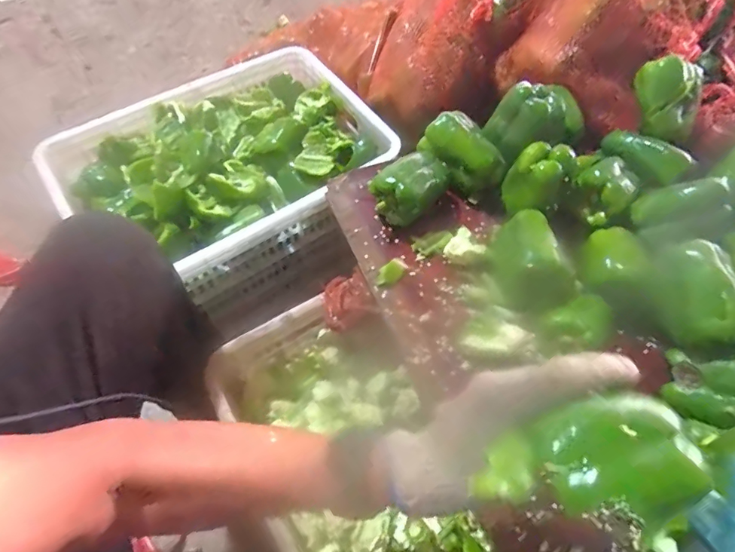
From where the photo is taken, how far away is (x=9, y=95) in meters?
1.185

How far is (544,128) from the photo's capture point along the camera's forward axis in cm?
57.6

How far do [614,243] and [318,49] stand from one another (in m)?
0.786

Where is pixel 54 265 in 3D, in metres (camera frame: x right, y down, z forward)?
(-0.326, -0.011, 0.471)

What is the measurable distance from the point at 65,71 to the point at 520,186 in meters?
1.301

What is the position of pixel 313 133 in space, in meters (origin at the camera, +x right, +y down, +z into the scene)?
(-0.091, -0.240, 0.765)

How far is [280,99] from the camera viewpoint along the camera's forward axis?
36.03 inches

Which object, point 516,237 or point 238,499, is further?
point 516,237

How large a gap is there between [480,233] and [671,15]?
375 mm

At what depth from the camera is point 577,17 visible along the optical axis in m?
0.612

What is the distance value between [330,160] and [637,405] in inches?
23.58

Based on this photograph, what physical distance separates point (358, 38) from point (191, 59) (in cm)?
73.5

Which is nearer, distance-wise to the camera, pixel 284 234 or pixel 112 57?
pixel 284 234

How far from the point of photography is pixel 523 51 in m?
0.701

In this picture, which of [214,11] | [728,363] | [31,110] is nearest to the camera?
[728,363]

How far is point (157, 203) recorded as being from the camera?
70.6cm

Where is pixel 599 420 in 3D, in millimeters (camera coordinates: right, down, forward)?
(131, 82, 256)

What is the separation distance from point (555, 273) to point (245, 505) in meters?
0.392

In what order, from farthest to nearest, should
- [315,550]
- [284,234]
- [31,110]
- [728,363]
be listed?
[31,110]
[284,234]
[315,550]
[728,363]

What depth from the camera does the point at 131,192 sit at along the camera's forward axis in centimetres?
68.8

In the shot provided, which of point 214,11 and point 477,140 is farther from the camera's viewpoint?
point 214,11

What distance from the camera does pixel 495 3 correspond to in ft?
2.356

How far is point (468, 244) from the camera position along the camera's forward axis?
0.553 m
